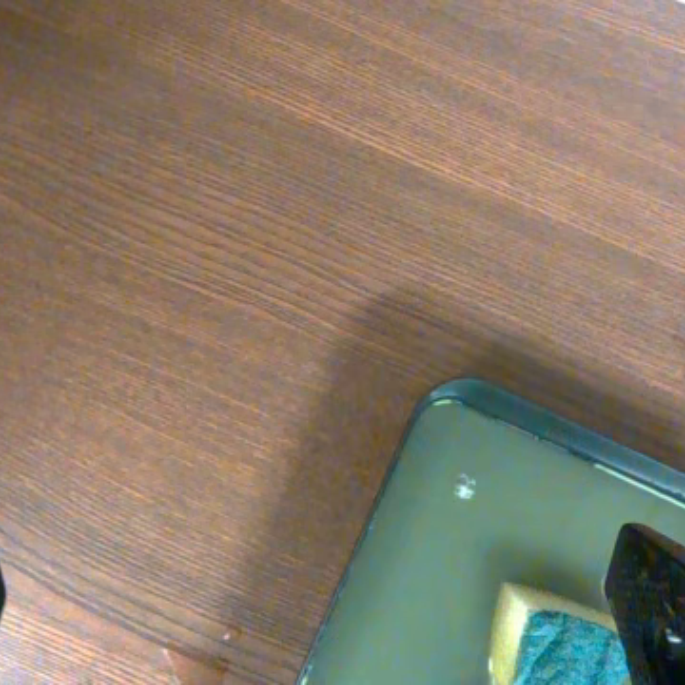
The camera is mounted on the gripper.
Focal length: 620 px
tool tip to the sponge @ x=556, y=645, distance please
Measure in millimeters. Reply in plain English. From the fingertips, the distance to the sponge @ x=556, y=645 comes to 216 millimeters.
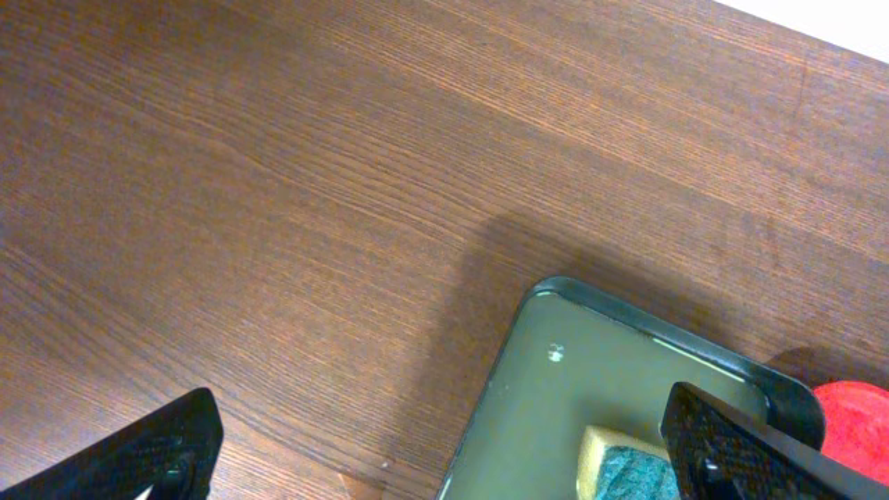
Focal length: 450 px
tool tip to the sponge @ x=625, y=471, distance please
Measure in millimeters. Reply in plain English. From the fingertips, the distance to the sponge @ x=625, y=471 comes to 215 millimeters.
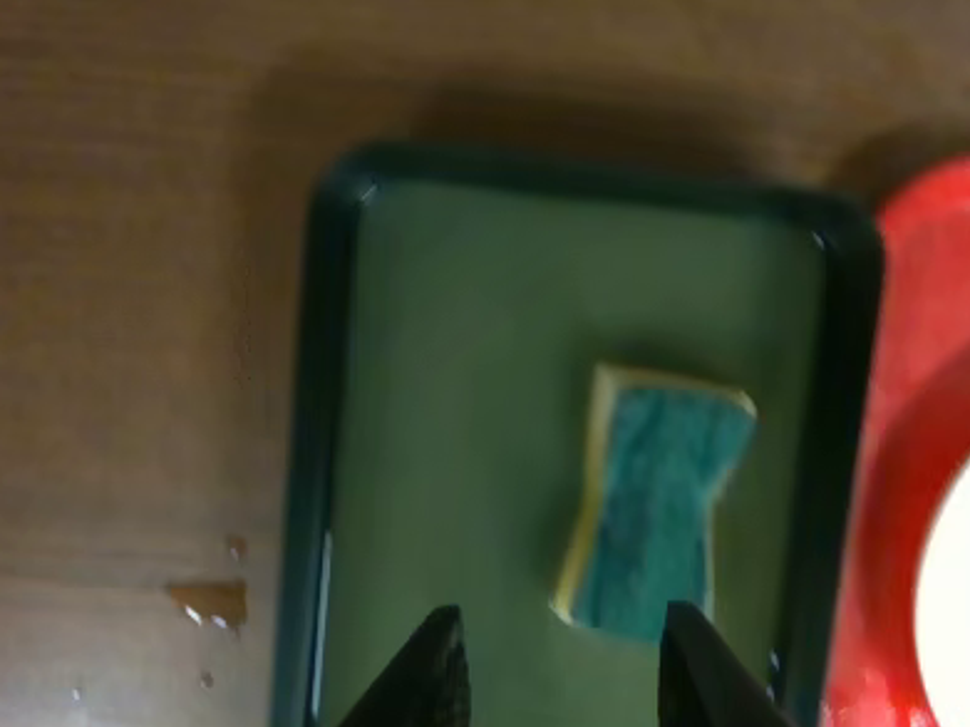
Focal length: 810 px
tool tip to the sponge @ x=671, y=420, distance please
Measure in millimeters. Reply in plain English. From the fingertips, the distance to the sponge @ x=671, y=420 comes to 183 millimeters.
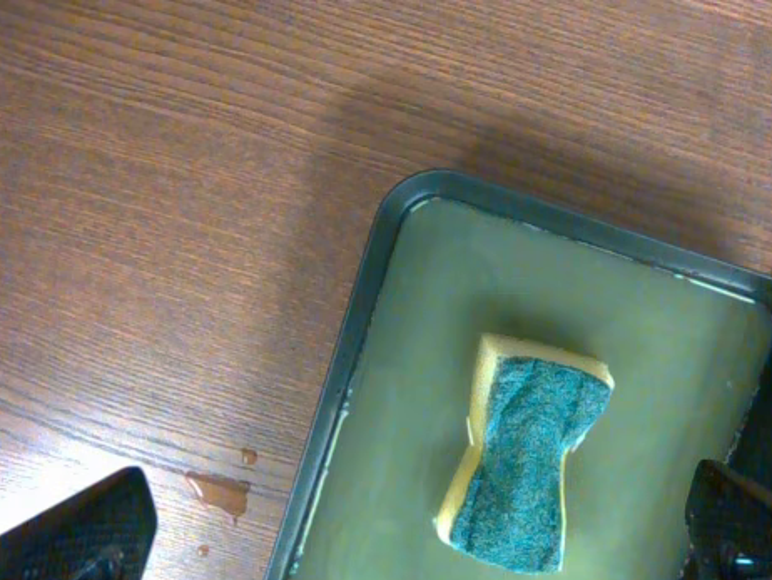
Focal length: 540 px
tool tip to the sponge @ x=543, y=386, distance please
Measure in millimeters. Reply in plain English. From the fingertips, the distance to the sponge @ x=543, y=386 comes to 131 millimeters.
